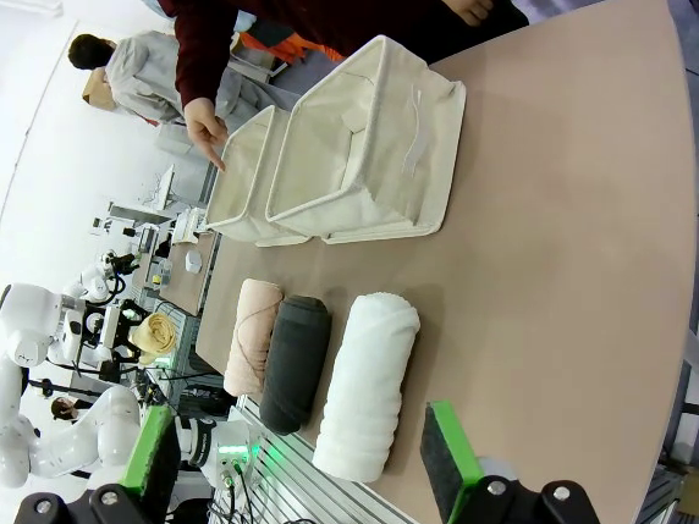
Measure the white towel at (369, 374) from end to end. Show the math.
True size ≈ 21.1 cm
Endpoints: (346, 479), (388, 294)
Apparent size = √((388 - 346)² + (479 - 294)²) = 190 px
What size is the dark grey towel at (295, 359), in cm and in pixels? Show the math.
True size ≈ 20.9 cm
Endpoints: (280, 434), (308, 297)
Apparent size = √((308 - 280)² + (434 - 297)²) = 140 px
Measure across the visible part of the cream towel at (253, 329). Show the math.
True size ≈ 21.2 cm
Endpoints: (238, 395), (264, 283)
Apparent size = √((264 - 238)² + (395 - 283)²) = 115 px
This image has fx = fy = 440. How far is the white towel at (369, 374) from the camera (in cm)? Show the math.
Distance = focal length · true size / apparent size = 440 · 21.1 / 190 = 48.9 cm
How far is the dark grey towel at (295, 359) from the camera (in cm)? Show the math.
Distance = focal length · true size / apparent size = 440 · 20.9 / 140 = 65.7 cm
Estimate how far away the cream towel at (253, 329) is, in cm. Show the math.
Distance = focal length · true size / apparent size = 440 · 21.2 / 115 = 81.1 cm
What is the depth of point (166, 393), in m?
2.071
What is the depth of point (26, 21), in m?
3.735
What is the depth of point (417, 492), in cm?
44.5
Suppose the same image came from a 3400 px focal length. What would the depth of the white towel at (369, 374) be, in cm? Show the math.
Distance = focal length · true size / apparent size = 3400 · 21.1 / 190 = 377.6 cm
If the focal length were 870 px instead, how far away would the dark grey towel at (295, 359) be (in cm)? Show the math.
Distance = focal length · true size / apparent size = 870 · 20.9 / 140 = 129.9 cm
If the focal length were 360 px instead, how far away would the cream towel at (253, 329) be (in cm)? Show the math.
Distance = focal length · true size / apparent size = 360 · 21.2 / 115 = 66.4 cm
